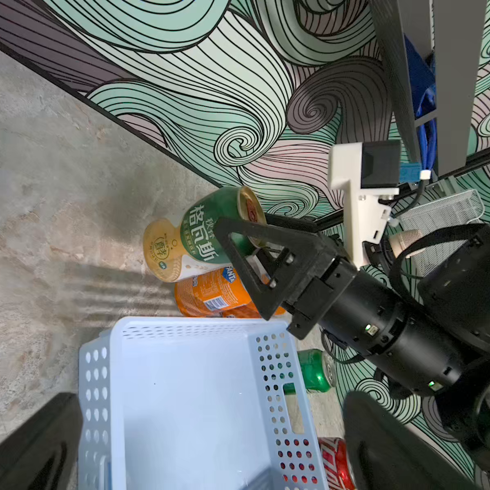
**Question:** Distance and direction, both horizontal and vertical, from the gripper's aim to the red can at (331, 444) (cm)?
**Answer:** right: 19.0 centimetres, down: 36.0 centimetres

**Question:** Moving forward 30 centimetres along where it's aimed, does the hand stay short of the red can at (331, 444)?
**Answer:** no

